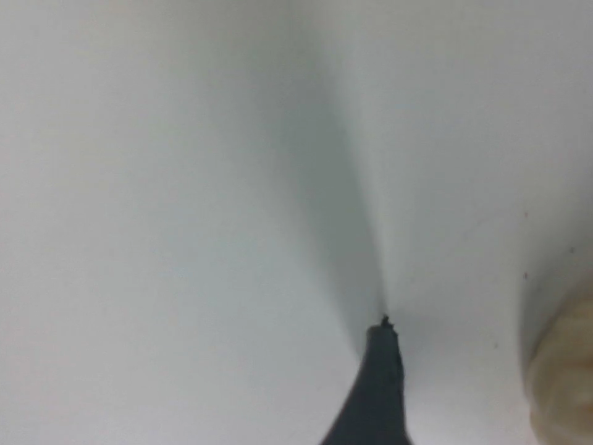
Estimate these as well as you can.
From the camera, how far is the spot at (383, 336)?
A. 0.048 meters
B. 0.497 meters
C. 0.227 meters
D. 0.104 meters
D
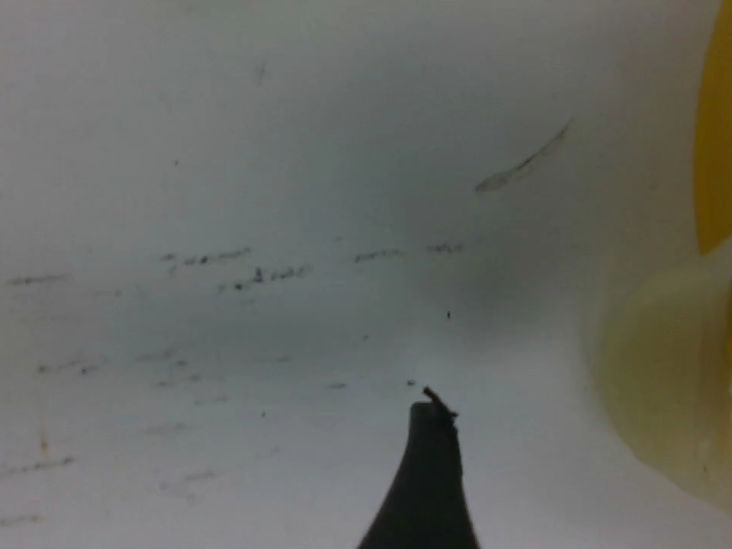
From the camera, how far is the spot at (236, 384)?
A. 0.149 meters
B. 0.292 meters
A
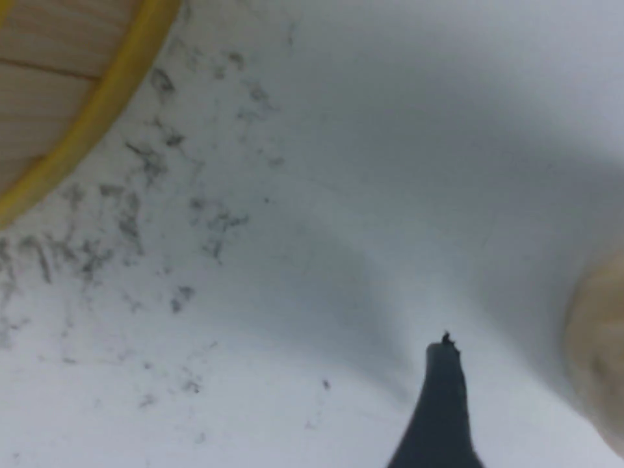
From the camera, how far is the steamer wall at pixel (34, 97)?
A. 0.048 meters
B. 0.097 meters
B
